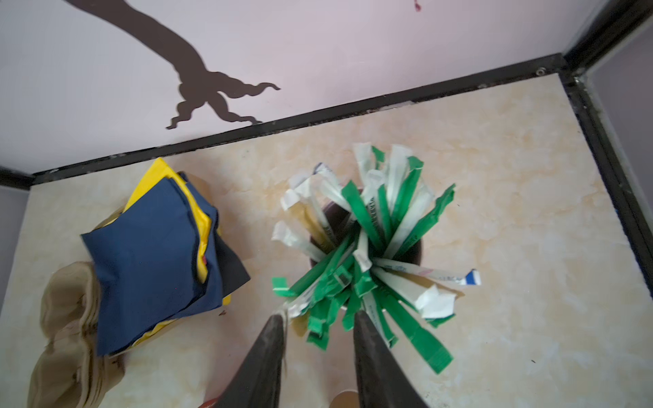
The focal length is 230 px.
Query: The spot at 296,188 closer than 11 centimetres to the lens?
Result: nope
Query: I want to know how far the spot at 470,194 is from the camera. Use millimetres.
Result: approx. 338 millimetres
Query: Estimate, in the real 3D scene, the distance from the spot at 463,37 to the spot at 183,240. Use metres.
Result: approx. 0.529 metres
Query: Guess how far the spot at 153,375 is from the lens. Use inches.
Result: approx. 15.0 inches
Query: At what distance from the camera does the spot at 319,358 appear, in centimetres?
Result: approx. 33.2 centimetres
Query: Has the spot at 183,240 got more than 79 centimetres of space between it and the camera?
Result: nope
